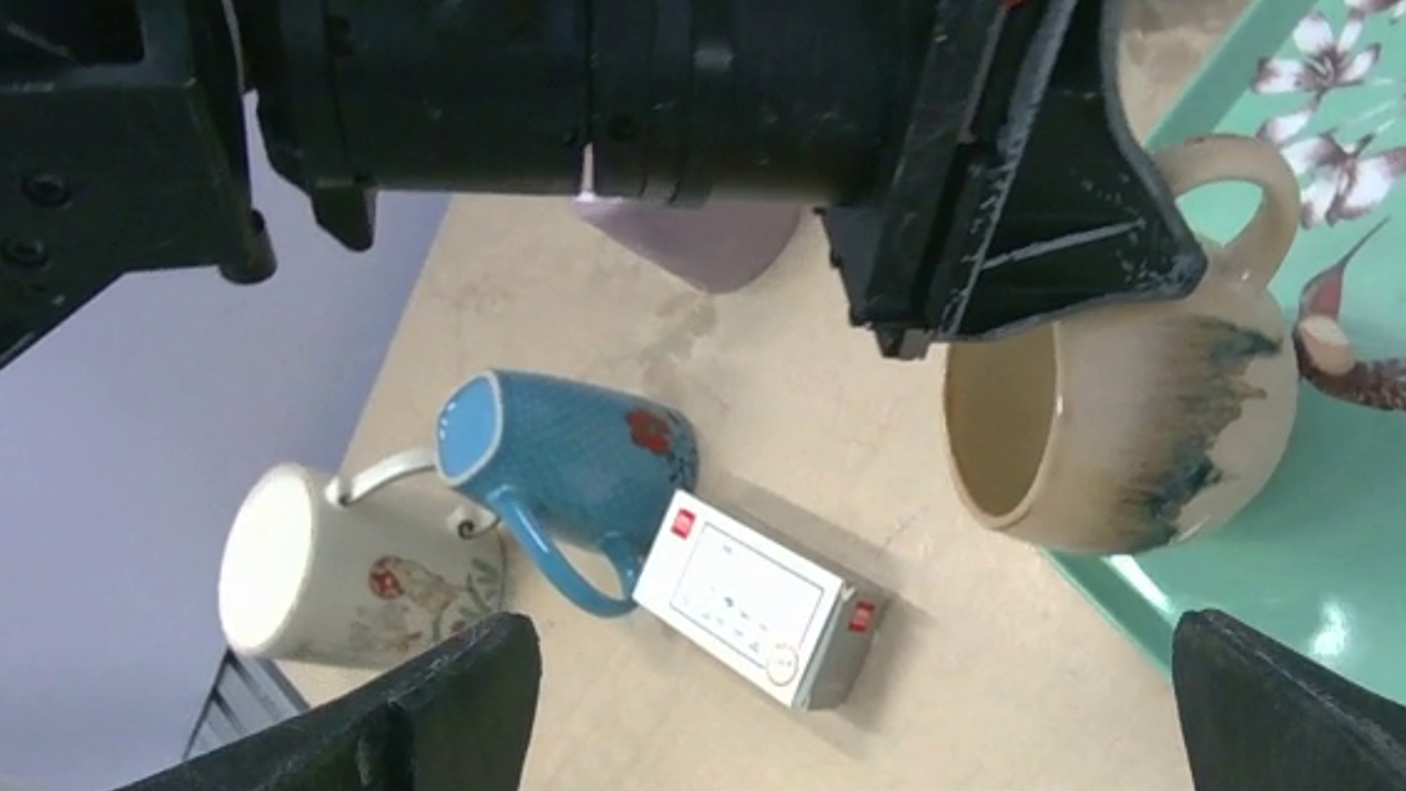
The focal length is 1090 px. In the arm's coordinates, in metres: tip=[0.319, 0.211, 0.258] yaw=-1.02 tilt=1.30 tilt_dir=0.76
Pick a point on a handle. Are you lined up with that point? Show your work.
Handle: pixel (1215, 160)
Spot straight below the gripper: (1332, 770)
Error right in the image ≈ 0.025 m, ignoring height (the point only appears left of the landing spot because of the viewpoint)
Error up in the image ≈ 0.136 m
Image right, in the arm's axes = (cos(yaw), sin(yaw)) = (cos(-1.02), sin(-1.02)) = (0.523, -0.852)
Image up, in the arm's axes = (-sin(yaw), cos(yaw)) = (0.852, 0.523)
Move = error right × image right + error up × image up = 0.025 × (0.523, -0.852) + 0.136 × (0.852, 0.523) = (0.129, 0.050) m
New position = tip + move = (0.319, 0.211) + (0.129, 0.050) = (0.448, 0.261) m
Distance to move = √(0.129² + 0.050²) = 0.138 m
Lined up (within 0.02 m)? 0.138 ≥ 0.02, so no
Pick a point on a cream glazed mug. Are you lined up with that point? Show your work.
Cream glazed mug: pixel (1121, 409)
Spot straight below the gripper: (1332, 770)
Error right in the image ≈ -0.012 m
Error up in the image ≈ 0.085 m
Image right, in the arm's axes = (cos(yaw), sin(yaw)) = (cos(-1.02), sin(-1.02)) = (0.523, -0.852)
Image up, in the arm's axes = (-sin(yaw), cos(yaw)) = (0.852, 0.523)
Move = error right × image right + error up × image up = -0.012 × (0.523, -0.852) + 0.085 × (0.852, 0.523) = (0.066, 0.055) m
New position = tip + move = (0.319, 0.211) + (0.066, 0.055) = (0.385, 0.266) m
Distance to move = √(0.066² + 0.055²) = 0.086 m
Lined up (within 0.02 m)? 0.086 ≥ 0.02, so no
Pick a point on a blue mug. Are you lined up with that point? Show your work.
Blue mug: pixel (571, 453)
Spot straight below the gripper: (1332, 770)
Error right in the image ≈ -0.285 m
Error up in the image ≈ 0.151 m
Image right, in the arm's axes = (cos(yaw), sin(yaw)) = (cos(-1.02), sin(-1.02)) = (0.523, -0.852)
Image up, in the arm's axes = (-sin(yaw), cos(yaw)) = (0.852, 0.523)
Move = error right × image right + error up × image up = -0.285 × (0.523, -0.852) + 0.151 × (0.852, 0.523) = (-0.020, 0.322) m
New position = tip + move = (0.319, 0.211) + (-0.020, 0.322) = (0.299, 0.533) m
Distance to move = √((-0.020)² + 0.322²) = 0.323 m
Lined up (within 0.02 m)? 0.323 ≥ 0.02, so no
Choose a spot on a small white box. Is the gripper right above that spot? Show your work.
Small white box: pixel (782, 615)
Spot straight below the gripper: (1332, 770)
Error right in the image ≈ -0.192 m
Error up in the image ≈ 0.071 m
Image right, in the arm's axes = (cos(yaw), sin(yaw)) = (cos(-1.02), sin(-1.02)) = (0.523, -0.852)
Image up, in the arm's axes = (-sin(yaw), cos(yaw)) = (0.852, 0.523)
Move = error right × image right + error up × image up = -0.192 × (0.523, -0.852) + 0.071 × (0.852, 0.523) = (-0.040, 0.201) m
New position = tip + move = (0.319, 0.211) + (-0.040, 0.201) = (0.279, 0.412) m
Distance to move = √((-0.040)² + 0.201²) = 0.205 m
Lined up (within 0.02 m)? 0.205 ≥ 0.02, so no
